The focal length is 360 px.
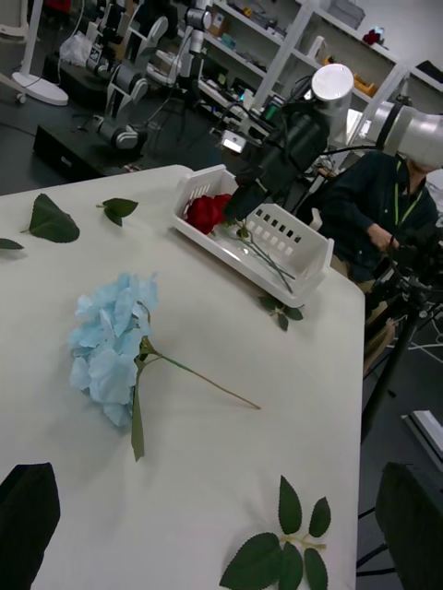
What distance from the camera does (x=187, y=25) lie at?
2.020 metres

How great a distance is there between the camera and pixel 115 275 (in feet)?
1.982

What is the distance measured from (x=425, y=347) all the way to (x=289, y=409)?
310.6cm

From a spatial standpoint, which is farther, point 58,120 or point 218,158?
point 218,158

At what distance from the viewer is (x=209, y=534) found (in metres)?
0.366

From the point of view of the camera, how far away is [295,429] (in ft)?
1.765

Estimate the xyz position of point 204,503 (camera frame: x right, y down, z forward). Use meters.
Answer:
(-0.016, 0.225, 0.386)

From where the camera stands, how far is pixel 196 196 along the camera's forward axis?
33.78 inches

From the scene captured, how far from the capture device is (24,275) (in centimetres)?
50.5

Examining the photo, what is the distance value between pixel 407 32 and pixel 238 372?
5.615 metres

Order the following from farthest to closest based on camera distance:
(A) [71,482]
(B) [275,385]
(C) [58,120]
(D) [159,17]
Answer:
1. (C) [58,120]
2. (D) [159,17]
3. (B) [275,385]
4. (A) [71,482]

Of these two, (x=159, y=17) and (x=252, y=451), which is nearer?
(x=252, y=451)

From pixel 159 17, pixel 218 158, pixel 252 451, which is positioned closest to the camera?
pixel 252 451

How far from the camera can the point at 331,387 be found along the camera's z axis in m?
0.663

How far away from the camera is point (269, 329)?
0.709m

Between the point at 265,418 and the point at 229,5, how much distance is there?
6.413 m

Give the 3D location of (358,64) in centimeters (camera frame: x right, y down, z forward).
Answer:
(186.2, -309.4, 479.7)

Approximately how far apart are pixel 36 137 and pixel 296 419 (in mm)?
2510

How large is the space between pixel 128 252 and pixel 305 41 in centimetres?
572.1

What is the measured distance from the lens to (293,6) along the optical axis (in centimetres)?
497.9

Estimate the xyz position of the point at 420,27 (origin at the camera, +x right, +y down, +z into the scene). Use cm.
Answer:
(244.5, -327.4, 436.3)

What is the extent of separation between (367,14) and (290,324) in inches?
217.07

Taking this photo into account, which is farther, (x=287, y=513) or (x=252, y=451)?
(x=252, y=451)
